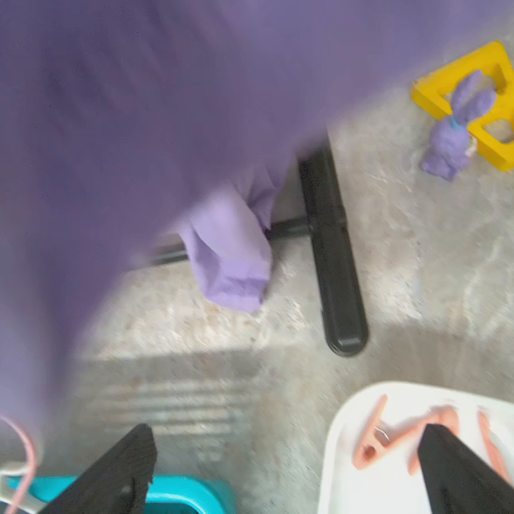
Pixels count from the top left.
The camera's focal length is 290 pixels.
Q1. Say whether the yellow block at pixel (510, 133) is less than 0.7 m from the pincer tips.
A1. yes

